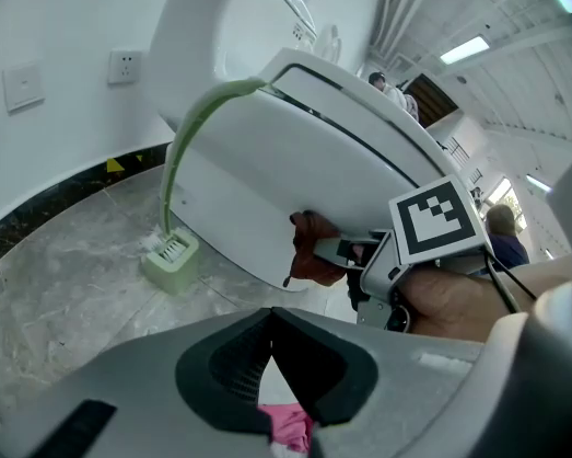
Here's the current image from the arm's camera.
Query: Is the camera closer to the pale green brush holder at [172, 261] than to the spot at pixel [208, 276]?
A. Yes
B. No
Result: A.
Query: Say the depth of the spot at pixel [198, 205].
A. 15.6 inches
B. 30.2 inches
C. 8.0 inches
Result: A.
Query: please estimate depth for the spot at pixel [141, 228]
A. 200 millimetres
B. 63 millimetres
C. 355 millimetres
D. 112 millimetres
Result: C.
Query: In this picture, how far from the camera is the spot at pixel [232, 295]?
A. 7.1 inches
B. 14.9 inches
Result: B.
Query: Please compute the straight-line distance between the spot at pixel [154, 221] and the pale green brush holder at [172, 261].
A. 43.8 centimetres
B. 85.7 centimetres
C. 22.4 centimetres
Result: C.
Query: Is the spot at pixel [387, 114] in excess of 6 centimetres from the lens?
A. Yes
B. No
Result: A.
